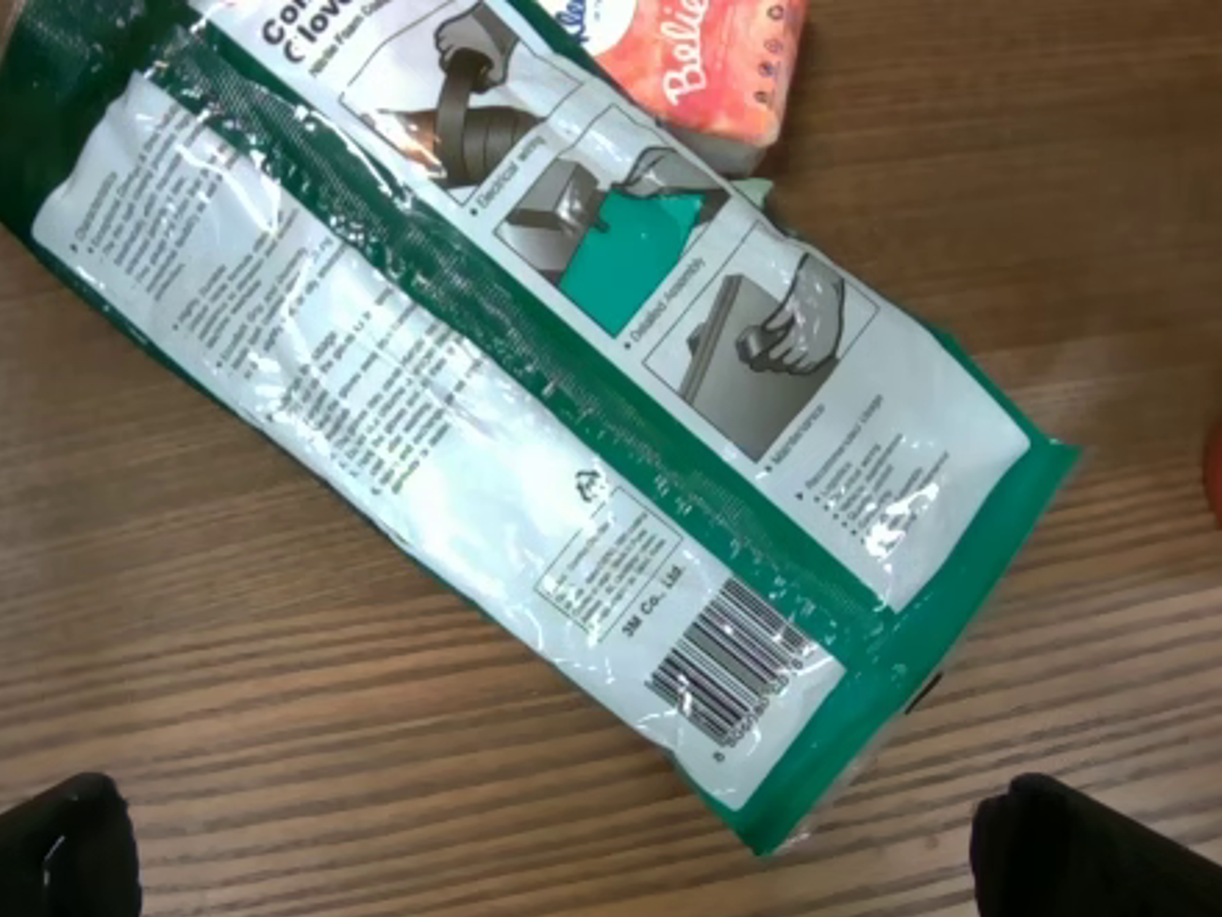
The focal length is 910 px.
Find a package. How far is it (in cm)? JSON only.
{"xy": [484, 418], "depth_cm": 21.9}
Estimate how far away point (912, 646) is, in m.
0.238
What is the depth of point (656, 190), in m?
0.220
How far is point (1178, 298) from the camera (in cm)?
29.4
